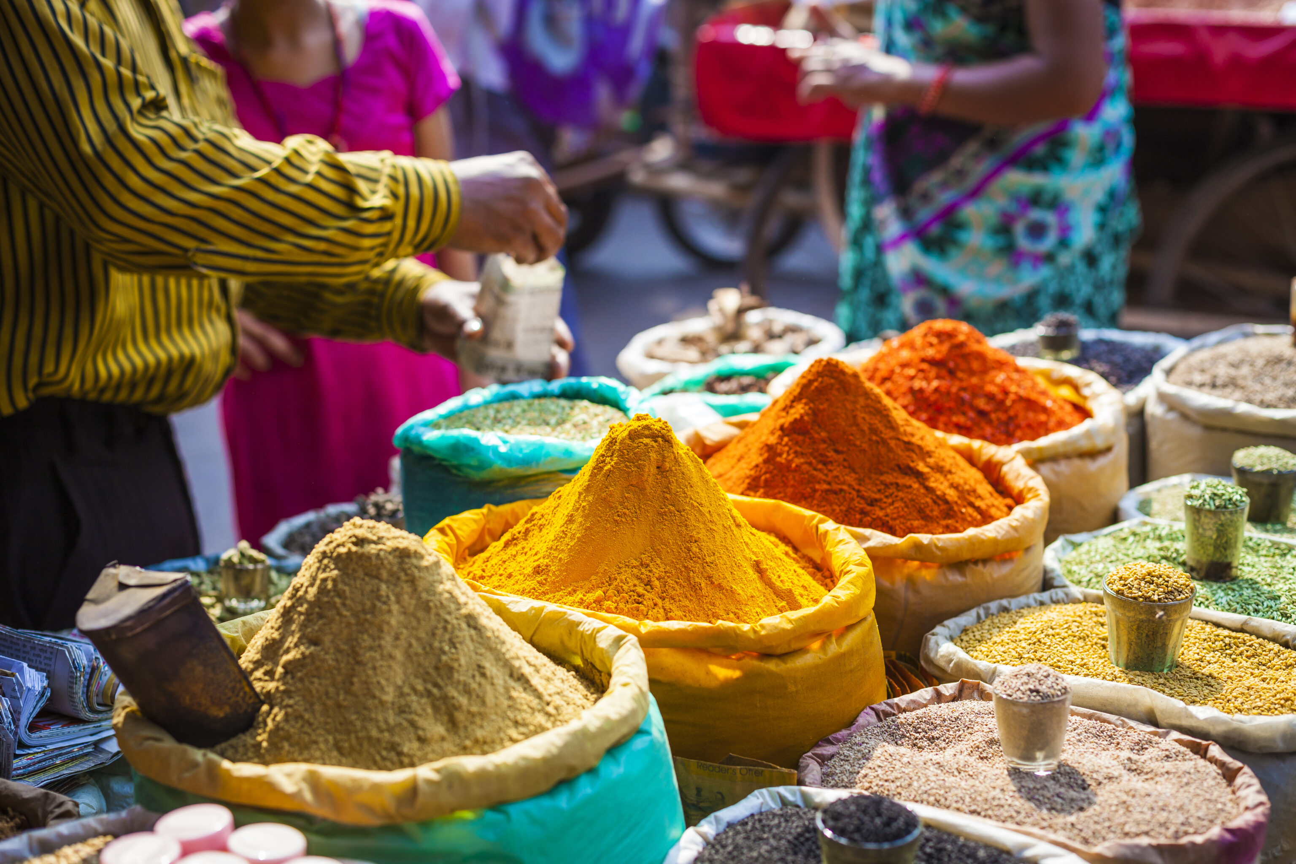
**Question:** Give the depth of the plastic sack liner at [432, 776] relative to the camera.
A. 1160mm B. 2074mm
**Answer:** A. 1160mm

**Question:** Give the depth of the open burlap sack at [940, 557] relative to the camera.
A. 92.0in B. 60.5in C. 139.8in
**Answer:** B. 60.5in

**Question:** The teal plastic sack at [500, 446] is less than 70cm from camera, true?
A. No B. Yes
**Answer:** A. No

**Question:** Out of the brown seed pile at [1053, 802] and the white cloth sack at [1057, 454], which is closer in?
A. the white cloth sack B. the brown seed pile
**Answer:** B. the brown seed pile

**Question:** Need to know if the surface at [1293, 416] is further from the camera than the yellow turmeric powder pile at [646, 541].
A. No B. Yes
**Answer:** B. Yes

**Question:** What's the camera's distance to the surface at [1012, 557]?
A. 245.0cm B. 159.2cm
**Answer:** B. 159.2cm

